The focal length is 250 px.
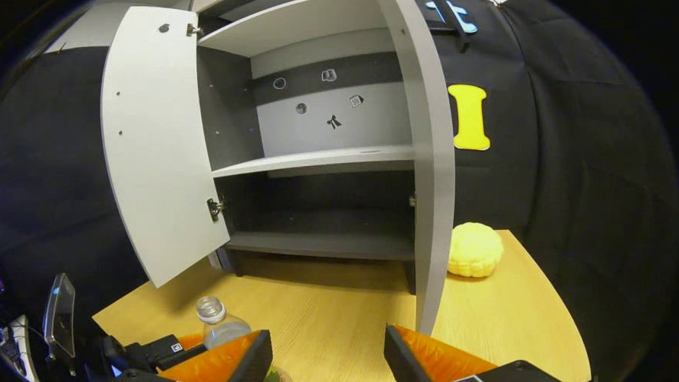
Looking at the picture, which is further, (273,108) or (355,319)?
(273,108)

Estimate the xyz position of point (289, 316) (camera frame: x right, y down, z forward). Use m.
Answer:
(-0.104, 0.301, 0.447)

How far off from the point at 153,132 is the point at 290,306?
52.3cm

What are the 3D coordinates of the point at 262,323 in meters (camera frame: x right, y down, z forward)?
(-0.162, 0.317, 0.426)

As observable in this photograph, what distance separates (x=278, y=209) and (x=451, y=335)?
660 mm

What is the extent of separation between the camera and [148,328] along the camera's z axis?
0.39 m

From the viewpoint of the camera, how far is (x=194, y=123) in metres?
0.48

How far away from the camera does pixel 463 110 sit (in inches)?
30.84

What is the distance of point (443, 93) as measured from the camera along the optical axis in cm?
14.0

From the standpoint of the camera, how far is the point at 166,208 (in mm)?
404

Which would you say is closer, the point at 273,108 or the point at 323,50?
the point at 323,50

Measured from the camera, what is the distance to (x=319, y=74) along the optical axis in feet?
2.11

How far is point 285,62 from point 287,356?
867 mm

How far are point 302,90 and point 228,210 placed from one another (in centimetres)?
44.5

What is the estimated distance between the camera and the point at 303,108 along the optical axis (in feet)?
2.25

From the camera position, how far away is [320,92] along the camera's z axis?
0.66 metres

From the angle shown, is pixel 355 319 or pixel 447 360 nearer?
pixel 447 360

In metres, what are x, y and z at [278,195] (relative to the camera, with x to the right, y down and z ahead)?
(-0.205, 0.014, 0.811)

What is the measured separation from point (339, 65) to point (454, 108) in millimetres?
455

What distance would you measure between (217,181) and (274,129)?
0.28 metres

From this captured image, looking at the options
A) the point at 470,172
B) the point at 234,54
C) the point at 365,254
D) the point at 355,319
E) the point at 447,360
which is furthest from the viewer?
the point at 470,172

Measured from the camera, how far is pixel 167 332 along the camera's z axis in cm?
37.8

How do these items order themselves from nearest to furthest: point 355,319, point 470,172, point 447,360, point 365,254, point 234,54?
point 447,360, point 355,319, point 365,254, point 234,54, point 470,172
